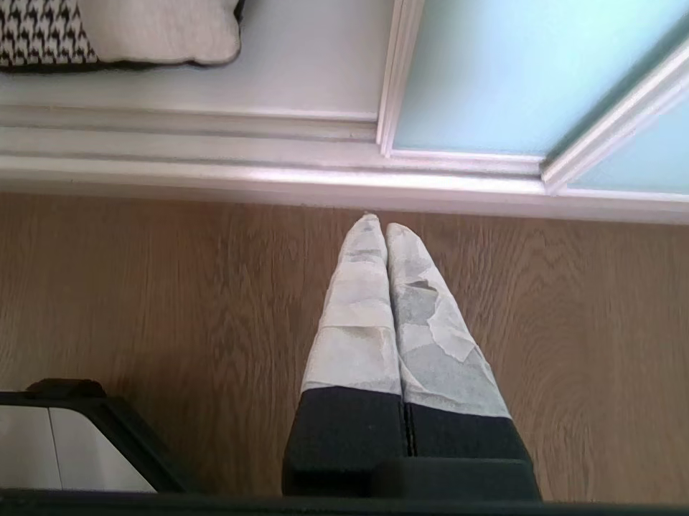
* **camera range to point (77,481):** 37.6 cm.
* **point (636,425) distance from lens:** 63.5 cm.
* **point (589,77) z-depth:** 43.1 cm.
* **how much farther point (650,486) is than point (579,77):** 18.9 cm.
